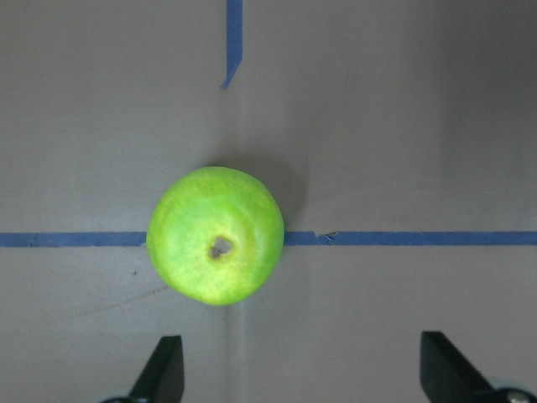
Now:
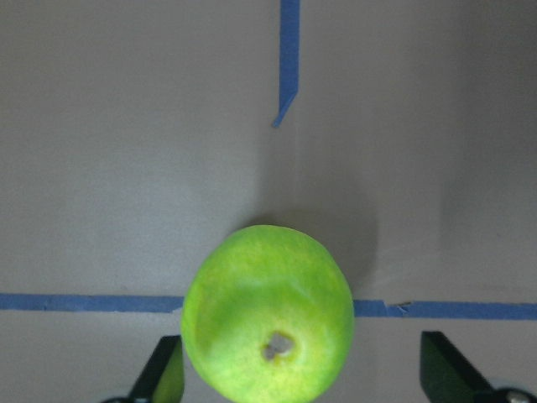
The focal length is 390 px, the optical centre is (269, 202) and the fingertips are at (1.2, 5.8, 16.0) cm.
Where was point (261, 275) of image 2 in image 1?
[207, 194]
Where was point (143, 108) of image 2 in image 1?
[113, 73]
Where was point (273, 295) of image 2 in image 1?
[216, 208]
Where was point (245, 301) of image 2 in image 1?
[195, 213]
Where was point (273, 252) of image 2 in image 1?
[217, 178]
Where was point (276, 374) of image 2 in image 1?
[220, 269]
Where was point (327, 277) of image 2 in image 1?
[259, 198]
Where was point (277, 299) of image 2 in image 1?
[219, 211]
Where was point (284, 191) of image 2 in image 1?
[232, 141]
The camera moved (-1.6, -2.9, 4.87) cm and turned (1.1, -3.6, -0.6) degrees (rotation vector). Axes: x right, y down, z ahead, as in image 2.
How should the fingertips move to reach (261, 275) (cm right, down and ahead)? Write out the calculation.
Match in image 1: (207, 194)
Lens distortion: small
Without the rotation = (207, 194) rotated by (-1.1, 3.6, 0.6) degrees = (232, 201)
Disparity in y = 201 − 275 = -74 px
Pixels from centre = 201 − 202 = -1 px
Depth = (focal length × move down − pixels from centre × move ahead) ÷ disparity = (390 × (-2.9) − (-1) × 4.87) ÷ (-74) = (-1131 − (-4.87)) ÷ (-74) = -1126.13 ÷ (-74) = 15.2 cm
Right of the camera = (x − centre x) × depth ÷ focal length = (261 − 269) × 15.2 ÷ 390 = -0.3 cm
Down from the camera = (y − centre y) × depth ÷ focal length = (275 − 202) × 15.2 ÷ 390 = 2.8 cm
Offset = (right, down, depth) − fingertips = (-0.3, 2.8, 15.2) − (1.2, 5.8, 16.0) = (-1.5, -3.0, -0.8) cm
Between the fingers? no
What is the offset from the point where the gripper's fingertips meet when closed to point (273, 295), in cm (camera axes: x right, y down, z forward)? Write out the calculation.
Match in image 1: (216, 208)
Lens distortion: small
Without the rotation = (216, 208) rotated by (-1.1, 3.6, 0.6) degrees = (241, 215)
Disparity in y = 215 − 295 = -80 px
Pixels from centre = 215 − 202 = 13 px
Depth = (focal length × move down − pixels from centre × move ahead) ÷ disparity = (390 × (-2.9) − 13 × 4.87) ÷ (-80) = (-1131 − 63.31) ÷ (-80) = -1194.31 ÷ (-80) = 14.9 cm
Right of the camera = (x − centre x) × depth ÷ focal length = (273 − 269) × 14.9 ÷ 390 = 0.2 cm
Down from the camera = (y − centre y) × depth ÷ focal length = (295 − 202) × 14.9 ÷ 390 = 3.6 cm
Offset = (right, down, depth) − fingertips = (0.2, 3.6, 14.9) − (1.2, 5.8, 16.0) = (-1.0, -2.2, -1.1) cm
Between the fingers? no
